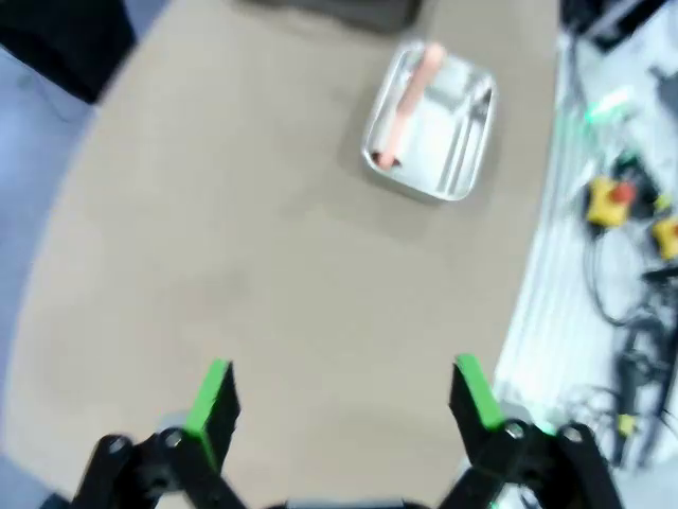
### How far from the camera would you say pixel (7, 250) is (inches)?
About 44.4 in from the camera.

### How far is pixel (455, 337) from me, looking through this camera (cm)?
43.0 cm from the camera.

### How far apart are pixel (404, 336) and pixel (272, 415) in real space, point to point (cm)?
Best guess: 17.2 cm.

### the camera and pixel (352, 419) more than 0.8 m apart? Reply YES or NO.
NO

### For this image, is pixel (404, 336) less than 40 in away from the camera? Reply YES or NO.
YES

